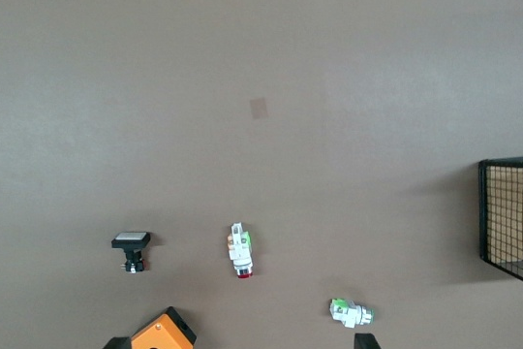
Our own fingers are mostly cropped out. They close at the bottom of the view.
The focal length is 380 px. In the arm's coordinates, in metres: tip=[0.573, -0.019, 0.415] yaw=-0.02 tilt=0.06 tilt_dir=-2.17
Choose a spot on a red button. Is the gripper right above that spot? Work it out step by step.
Red button: pixel (240, 253)
Where the gripper would land: (272, 203)
Error right in the image ≈ -0.047 m
Error up in the image ≈ -0.069 m
Image right, in the arm's axes = (cos(yaw), sin(yaw)) = (cos(-0.02), sin(-0.02)) = (1.000, -0.020)
Image up, in the arm's axes = (-sin(yaw), cos(yaw)) = (0.020, 1.000)
Move = error right × image right + error up × image up = -0.047 × (1.000, -0.020) + (-0.069) × (0.020, 1.000) = (-0.048, -0.068) m
Goal = tip + move = (0.573, -0.019) + (-0.048, -0.068) = (0.525, -0.087) m
Distance to move = √((-0.048)² + (-0.068)²) = 0.083 m
Lined up (within 0.02 m)? 0.083 ≥ 0.02, so no
